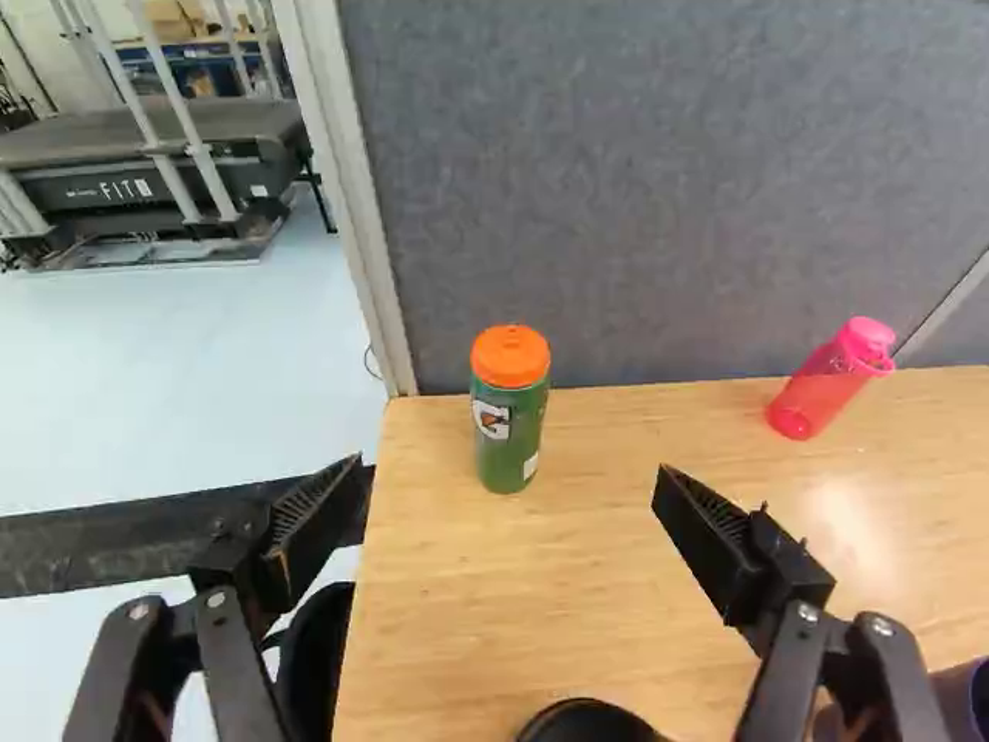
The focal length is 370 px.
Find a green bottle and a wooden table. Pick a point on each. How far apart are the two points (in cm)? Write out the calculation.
Green bottle: at (510, 419), depth ≈ 33.2 cm
Wooden table: at (465, 620), depth ≈ 34.8 cm
Difference in the image plane ≈ 19.6 cm
Depth difference = 34.8 − 33.2 = 1.6 cm
Distance = √(difference in the image plane² + depth difference²) = √(19.6² + 1.6²) = 19.7 cm
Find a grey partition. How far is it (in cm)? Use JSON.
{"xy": [649, 186], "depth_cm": 38.6}
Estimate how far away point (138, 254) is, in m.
2.114
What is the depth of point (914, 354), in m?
0.617
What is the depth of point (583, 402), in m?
0.542
